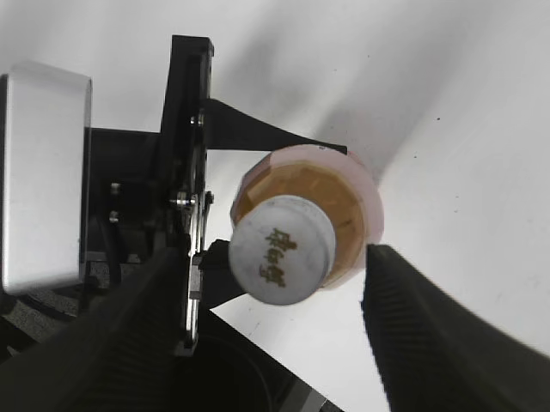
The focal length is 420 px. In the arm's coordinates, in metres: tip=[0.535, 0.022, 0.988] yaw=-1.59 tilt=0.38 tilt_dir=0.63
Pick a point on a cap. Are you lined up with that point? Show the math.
Cap: at (283, 249)
Spot straight below the gripper: (274, 276)
Error right in the picture ~ 0.002 m
Error up in the picture ~ 0.008 m
Picture right, in the arm's axes = (cos(yaw), sin(yaw)) = (cos(-1.59), sin(-1.59)) = (-0.019, -1.000)
Picture up, in the arm's axes = (-sin(yaw), cos(yaw)) = (1.000, -0.019)
Move = error right * picture right + error up * picture up = 0.002 * (-0.019, -1.000) + 0.008 * (1.000, -0.019) = (0.008, -0.002) m
Target = tip + move = (0.535, 0.022) + (0.008, -0.002) = (0.543, 0.020) m
Length of the move = sqrt(0.008**2 + (-0.002)**2) = 0.008 m
Lined up (within 0.02 m)? 0.008 < 0.02, so yes
